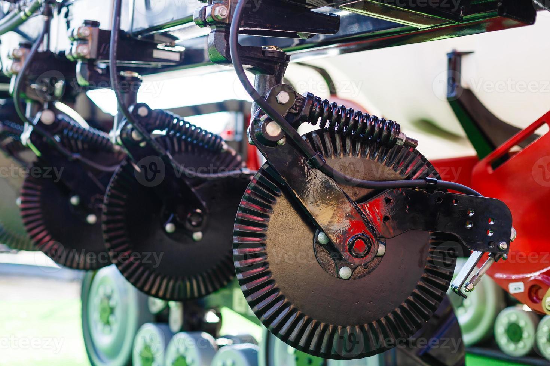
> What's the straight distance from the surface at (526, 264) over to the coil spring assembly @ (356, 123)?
approximately 0.60 m
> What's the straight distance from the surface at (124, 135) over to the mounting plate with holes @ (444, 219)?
approximately 0.96 m
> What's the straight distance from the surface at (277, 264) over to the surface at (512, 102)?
approximately 1.05 m
